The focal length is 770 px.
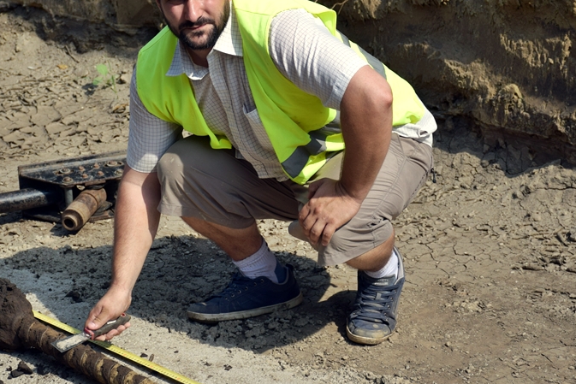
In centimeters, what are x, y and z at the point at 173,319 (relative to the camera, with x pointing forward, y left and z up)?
(326, 49, -54)

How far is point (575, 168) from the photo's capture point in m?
3.98

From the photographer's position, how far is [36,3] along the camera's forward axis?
5751 mm

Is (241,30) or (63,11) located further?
(63,11)

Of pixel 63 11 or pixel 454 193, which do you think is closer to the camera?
pixel 454 193

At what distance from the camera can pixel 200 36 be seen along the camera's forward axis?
2645mm

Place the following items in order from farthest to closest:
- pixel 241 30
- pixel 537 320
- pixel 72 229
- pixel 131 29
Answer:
pixel 131 29 → pixel 72 229 → pixel 537 320 → pixel 241 30

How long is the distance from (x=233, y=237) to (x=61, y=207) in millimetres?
1400

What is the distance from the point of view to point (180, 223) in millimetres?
4127

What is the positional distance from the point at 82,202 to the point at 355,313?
5.33 feet

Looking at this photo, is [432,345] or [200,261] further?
[200,261]

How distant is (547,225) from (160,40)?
2.13m

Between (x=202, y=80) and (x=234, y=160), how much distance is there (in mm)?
405

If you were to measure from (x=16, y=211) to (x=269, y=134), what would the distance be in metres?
1.98

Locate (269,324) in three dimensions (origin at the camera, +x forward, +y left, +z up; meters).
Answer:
(3.21, 0.08, -0.55)

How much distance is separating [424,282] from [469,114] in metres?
1.19

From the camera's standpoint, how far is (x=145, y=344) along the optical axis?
308cm

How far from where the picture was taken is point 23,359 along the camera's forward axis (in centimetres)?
294

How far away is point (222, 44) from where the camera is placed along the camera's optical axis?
8.81ft

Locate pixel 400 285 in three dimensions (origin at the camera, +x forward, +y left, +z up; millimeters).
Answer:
(3148, -450, -376)

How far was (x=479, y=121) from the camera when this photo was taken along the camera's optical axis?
425 centimetres

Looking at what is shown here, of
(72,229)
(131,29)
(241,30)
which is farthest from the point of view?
(131,29)

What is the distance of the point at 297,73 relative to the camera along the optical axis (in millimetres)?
2551
